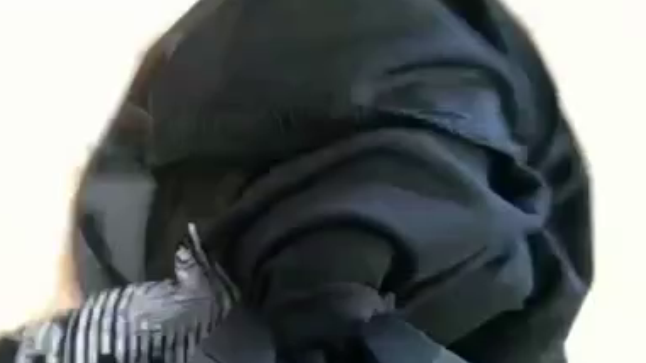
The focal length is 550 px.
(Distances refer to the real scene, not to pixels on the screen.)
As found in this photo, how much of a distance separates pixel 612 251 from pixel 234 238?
19.6cm

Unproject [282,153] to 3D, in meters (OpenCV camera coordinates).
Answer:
(-0.009, -0.006, 0.112)

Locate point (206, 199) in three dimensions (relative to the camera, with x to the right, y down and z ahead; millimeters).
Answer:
(-27, 4, 123)

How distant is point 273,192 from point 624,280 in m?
0.197

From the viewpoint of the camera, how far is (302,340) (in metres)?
0.083

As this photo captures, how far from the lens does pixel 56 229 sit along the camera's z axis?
0.171m

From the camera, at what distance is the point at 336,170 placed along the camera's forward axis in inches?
4.06

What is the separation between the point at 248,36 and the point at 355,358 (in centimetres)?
7.4

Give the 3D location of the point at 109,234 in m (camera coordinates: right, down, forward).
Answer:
(-0.060, 0.015, 0.148)

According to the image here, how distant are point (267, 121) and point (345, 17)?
28 mm

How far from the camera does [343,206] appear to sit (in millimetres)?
93

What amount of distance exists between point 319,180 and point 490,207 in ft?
0.115

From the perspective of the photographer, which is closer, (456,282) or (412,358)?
(412,358)

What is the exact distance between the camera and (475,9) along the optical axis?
0.435ft

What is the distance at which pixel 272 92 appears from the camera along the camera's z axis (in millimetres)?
115

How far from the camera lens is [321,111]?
0.360ft

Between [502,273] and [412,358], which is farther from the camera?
[502,273]

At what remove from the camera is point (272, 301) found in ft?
0.296

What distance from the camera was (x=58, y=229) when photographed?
171mm

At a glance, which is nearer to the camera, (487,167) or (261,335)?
(261,335)
